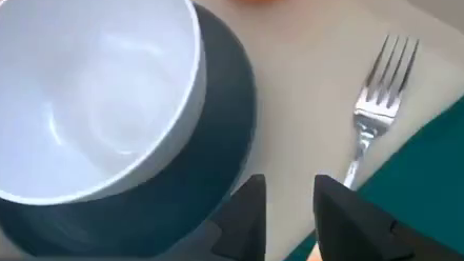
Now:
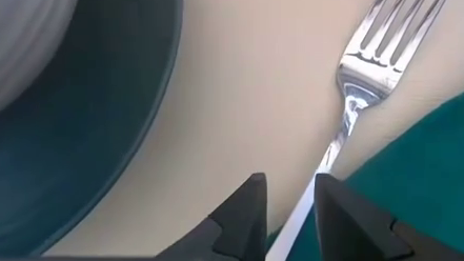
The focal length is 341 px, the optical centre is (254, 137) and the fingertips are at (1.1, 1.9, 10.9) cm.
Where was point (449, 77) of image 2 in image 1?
[427, 111]
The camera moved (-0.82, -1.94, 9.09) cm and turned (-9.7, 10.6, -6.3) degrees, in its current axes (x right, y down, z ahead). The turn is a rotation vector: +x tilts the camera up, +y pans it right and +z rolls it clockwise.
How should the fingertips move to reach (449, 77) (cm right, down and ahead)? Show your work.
Match in image 1: (427, 111)
Lens distortion: small
Corrected for the turn = (427, 111) rotated by (9.7, -10.6, 6.3) degrees = (361, 71)
Shift in x = 361 - 449 = -88 px
Pixels from centre = 361 - 254 = 107 px
Depth = (focal length * move right - pixels from centre * move ahead) / shift = (341 * (-0.82) - 107 * 9.09) / (-88) = (-279.62 - 972.63) / (-88) = -1252.25 / (-88) = 14.2 cm
Right of the camera = (x - centre x) * depth / focal length = (449 - 254) * 14.2 / 341 = 8.1 cm
Down from the camera = (y - centre y) * depth / focal length = (77 - 137) * 14.2 / 341 = -2.5 cm
Offset = (right, down, depth) - fingertips = (8.1, -2.5, 14.2) - (1.1, 1.9, 10.9) = (7.0, -4.4, 3.3) cm
Between the fingers? no
